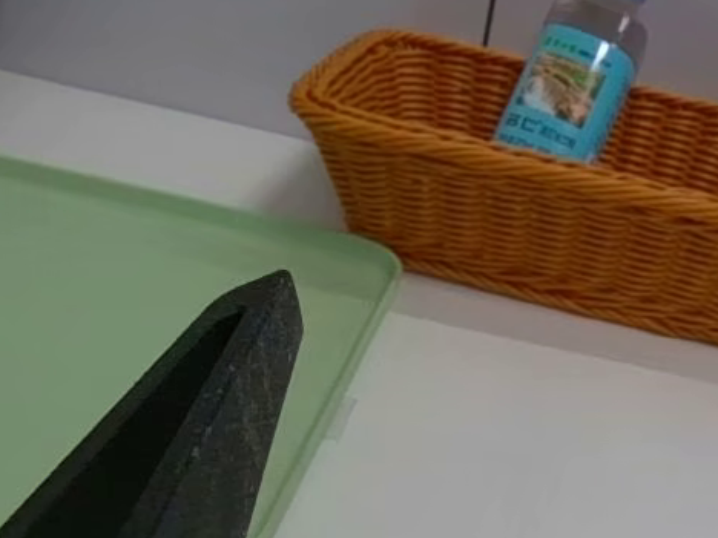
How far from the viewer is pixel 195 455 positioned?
3.65 inches

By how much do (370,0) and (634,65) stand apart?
0.181m

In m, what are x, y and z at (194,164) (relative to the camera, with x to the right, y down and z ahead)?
(-0.091, -0.060, 0.626)

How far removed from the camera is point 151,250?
1.688ft

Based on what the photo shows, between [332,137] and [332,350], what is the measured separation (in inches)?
4.05

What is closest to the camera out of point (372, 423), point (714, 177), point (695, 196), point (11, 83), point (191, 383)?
point (191, 383)

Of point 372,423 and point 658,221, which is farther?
point 658,221

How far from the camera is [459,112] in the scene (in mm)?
639

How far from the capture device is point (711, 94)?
61.3 centimetres

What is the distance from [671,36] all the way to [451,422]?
1.066ft

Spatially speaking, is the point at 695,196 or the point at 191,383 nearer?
the point at 191,383

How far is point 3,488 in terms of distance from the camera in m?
0.352

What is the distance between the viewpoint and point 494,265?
0.514 metres

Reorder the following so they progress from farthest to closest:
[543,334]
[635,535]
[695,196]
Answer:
[543,334], [695,196], [635,535]

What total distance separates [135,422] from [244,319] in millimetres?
20

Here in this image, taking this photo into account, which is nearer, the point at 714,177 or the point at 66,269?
the point at 66,269

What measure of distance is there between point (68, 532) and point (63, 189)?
0.494 m

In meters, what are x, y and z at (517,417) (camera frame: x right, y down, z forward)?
(0.068, 0.063, 0.420)

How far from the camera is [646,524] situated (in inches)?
14.27

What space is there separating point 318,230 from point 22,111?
23.6 cm

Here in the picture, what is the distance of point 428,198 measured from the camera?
0.497m

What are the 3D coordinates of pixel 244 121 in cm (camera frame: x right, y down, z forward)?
(-7.1, -9.7, 70.8)

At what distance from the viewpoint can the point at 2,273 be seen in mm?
480
